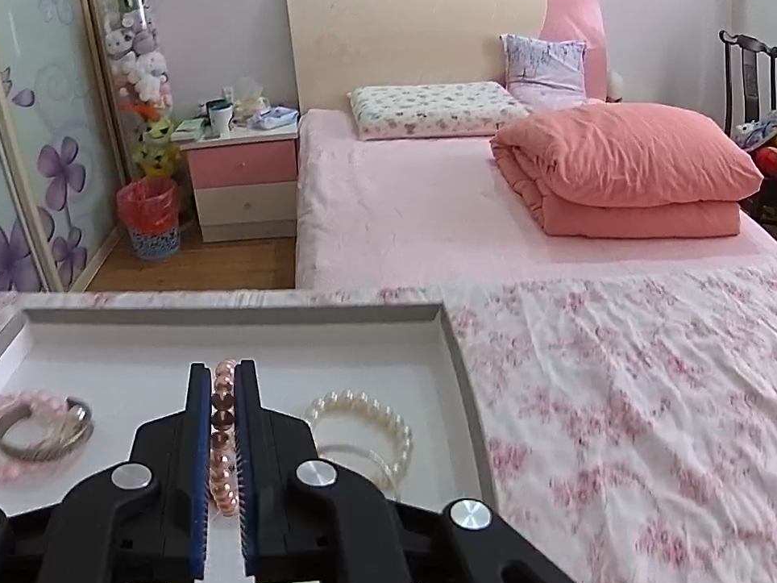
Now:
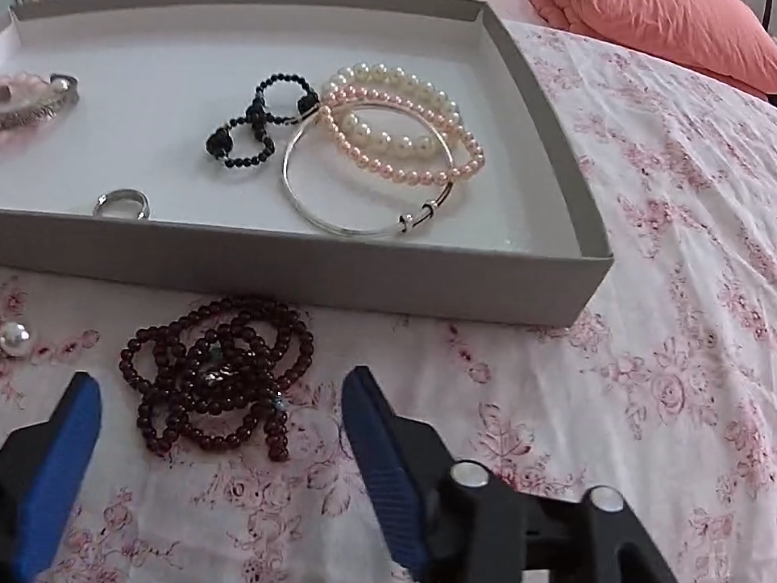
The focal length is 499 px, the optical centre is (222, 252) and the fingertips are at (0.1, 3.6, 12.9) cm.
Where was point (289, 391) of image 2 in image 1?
out of view
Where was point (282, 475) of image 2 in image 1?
out of view
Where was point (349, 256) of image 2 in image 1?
out of view
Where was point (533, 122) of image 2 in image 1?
[472, 444]
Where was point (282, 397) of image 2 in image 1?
out of view
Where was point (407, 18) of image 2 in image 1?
[373, 328]
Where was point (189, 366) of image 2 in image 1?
out of view
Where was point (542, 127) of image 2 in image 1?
[476, 454]
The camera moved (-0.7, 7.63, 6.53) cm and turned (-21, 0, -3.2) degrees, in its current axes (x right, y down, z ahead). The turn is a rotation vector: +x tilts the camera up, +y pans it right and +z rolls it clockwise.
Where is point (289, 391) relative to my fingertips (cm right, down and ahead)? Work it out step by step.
Match in image 1: out of view, so can't triangulate
Depth: about 13.8 cm
Right of the camera: about 1.9 cm
Down from the camera: about 4.0 cm
From the fingertips = (right, down, depth) - fingertips = (1.9, 4.0, 13.8) - (0.1, 3.6, 12.9) = (1.8, 0.4, 0.9) cm
Would closing now pinch that exact spot? maybe
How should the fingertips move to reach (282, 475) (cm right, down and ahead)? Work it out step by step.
Match in image 1: out of view, so can't triangulate
Depth: about 12.2 cm
Right of the camera: about 1.6 cm
Down from the camera: about 5.9 cm
From the fingertips = (right, down, depth) - fingertips = (1.6, 5.9, 12.2) - (0.1, 3.6, 12.9) = (1.5, 2.3, -0.7) cm
Would closing now pinch that exact spot? no
